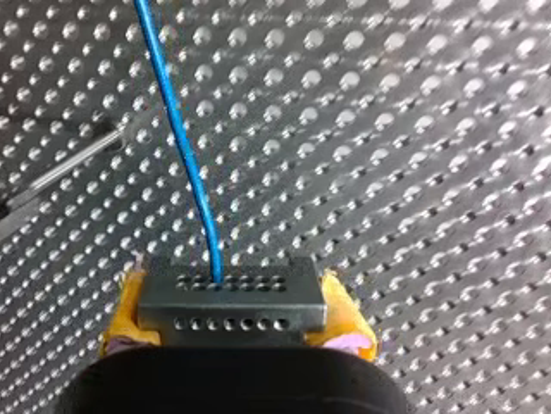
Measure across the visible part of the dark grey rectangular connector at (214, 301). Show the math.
Actual size: about 3.9 cm
Opposite edges: (140, 301), (322, 301)
Size in the image = 322 - 140 = 182 px
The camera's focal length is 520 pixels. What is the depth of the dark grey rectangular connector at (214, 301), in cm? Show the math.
Depth = focal length * actual size / size in the image = 520 * 3.9 / 182 = 11.1 cm
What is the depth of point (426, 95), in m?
0.265
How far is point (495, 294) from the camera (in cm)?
30.2
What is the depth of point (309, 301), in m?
0.112
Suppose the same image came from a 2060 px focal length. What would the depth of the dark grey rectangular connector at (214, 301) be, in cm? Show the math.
Depth = focal length * actual size / size in the image = 2060 * 3.9 / 182 = 44.1 cm
